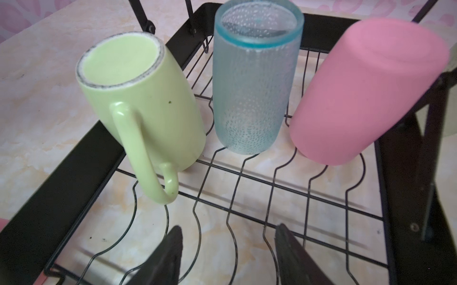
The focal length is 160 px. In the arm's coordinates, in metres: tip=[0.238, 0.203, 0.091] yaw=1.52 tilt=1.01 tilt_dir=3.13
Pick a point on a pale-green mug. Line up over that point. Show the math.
Pale-green mug: at (143, 98)
Spot straight below the gripper: (230, 239)
Gap right in the picture ≈ -0.050 m
Gap up in the picture ≈ 0.069 m
Picture right, in the arm's axes = (cos(yaw), sin(yaw)) = (cos(1.52), sin(1.52)) = (0.051, 0.999)
Picture up, in the arm's axes = (-sin(yaw), cos(yaw)) = (-0.999, 0.051)
Move = gap right × picture right + gap up × picture up = -0.050 × (0.051, 0.999) + 0.069 × (-0.999, 0.051) = (-0.071, -0.046) m
New position = tip + move = (0.238, 0.203) + (-0.071, -0.046) = (0.167, 0.157) m
Length of the move = √((-0.071)² + (-0.046)²) = 0.085 m
Lined up before moving (within 0.02 m)? 0.085 ≥ 0.02, so no
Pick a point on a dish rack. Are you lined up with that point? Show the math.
Dish rack: at (62, 197)
Spot straight below the gripper: (230, 239)
Gap right in the picture ≈ -0.146 m
Gap up in the picture ≈ 0.029 m
Picture right, in the arm's axes = (cos(yaw), sin(yaw)) = (cos(1.52), sin(1.52)) = (0.051, 0.999)
Picture up, in the arm's axes = (-sin(yaw), cos(yaw)) = (-0.999, 0.051)
Move = gap right × picture right + gap up × picture up = -0.146 × (0.051, 0.999) + 0.029 × (-0.999, 0.051) = (-0.036, -0.144) m
New position = tip + move = (0.238, 0.203) + (-0.036, -0.144) = (0.202, 0.059) m
Length of the move = √((-0.036)² + (-0.144)²) = 0.148 m
Lined up (within 0.02 m)? 0.148 ≥ 0.02, so no
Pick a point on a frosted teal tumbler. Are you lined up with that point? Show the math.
Frosted teal tumbler: at (249, 86)
Spot straight below the gripper: (230, 239)
Gap right in the picture ≈ 0.019 m
Gap up in the picture ≈ 0.085 m
Picture right, in the arm's axes = (cos(yaw), sin(yaw)) = (cos(1.52), sin(1.52)) = (0.051, 0.999)
Picture up, in the arm's axes = (-sin(yaw), cos(yaw)) = (-0.999, 0.051)
Move = gap right × picture right + gap up × picture up = 0.019 × (0.051, 0.999) + 0.085 × (-0.999, 0.051) = (-0.084, 0.023) m
New position = tip + move = (0.238, 0.203) + (-0.084, 0.023) = (0.154, 0.226) m
Length of the move = √((-0.084)² + 0.023²) = 0.087 m
Lined up (within 0.02 m)? 0.087 ≥ 0.02, so no
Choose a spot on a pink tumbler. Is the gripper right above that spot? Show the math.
Pink tumbler: at (366, 94)
Spot straight below the gripper: (230, 239)
Gap right in the picture ≈ 0.095 m
Gap up in the picture ≈ 0.075 m
Picture right, in the arm's axes = (cos(yaw), sin(yaw)) = (cos(1.52), sin(1.52)) = (0.051, 0.999)
Picture up, in the arm's axes = (-sin(yaw), cos(yaw)) = (-0.999, 0.051)
Move = gap right × picture right + gap up × picture up = 0.095 × (0.051, 0.999) + 0.075 × (-0.999, 0.051) = (-0.070, 0.099) m
New position = tip + move = (0.238, 0.203) + (-0.070, 0.099) = (0.168, 0.302) m
Length of the move = √((-0.070)² + 0.099²) = 0.121 m
Lined up (within 0.02 m)? 0.121 ≥ 0.02, so no
